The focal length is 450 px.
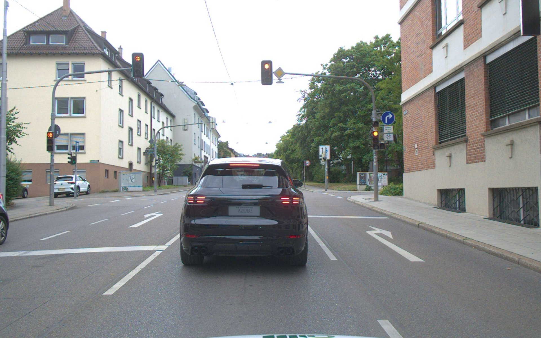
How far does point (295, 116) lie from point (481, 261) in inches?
2265

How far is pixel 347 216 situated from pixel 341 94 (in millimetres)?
29858

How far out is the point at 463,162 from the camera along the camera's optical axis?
14.9 metres

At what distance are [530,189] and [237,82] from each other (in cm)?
2046

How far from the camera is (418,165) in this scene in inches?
760

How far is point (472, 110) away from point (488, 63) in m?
1.51

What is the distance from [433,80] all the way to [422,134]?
2.32m

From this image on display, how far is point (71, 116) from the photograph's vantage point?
38053 mm

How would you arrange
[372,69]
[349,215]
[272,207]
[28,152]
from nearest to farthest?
[272,207]
[349,215]
[28,152]
[372,69]

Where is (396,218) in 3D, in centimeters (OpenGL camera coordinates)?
(388, -160, -1447)

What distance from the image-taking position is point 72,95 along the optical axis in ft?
125

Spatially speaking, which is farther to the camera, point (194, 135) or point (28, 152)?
point (194, 135)

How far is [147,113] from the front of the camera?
5355 cm

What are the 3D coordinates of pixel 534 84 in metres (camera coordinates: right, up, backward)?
(6.46, 1.94, -11.32)

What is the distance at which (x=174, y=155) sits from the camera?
54.9 m

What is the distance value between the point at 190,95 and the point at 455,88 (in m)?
57.7

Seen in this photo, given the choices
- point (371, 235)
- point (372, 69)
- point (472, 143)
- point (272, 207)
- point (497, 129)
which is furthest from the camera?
point (372, 69)

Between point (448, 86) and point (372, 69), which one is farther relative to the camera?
point (372, 69)

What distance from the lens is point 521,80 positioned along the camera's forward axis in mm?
11787

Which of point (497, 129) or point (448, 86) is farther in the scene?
point (448, 86)

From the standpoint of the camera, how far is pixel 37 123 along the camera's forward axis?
124ft

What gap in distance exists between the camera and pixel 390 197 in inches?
865

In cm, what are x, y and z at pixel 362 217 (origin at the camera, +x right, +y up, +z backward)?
(288, -159, -1501)
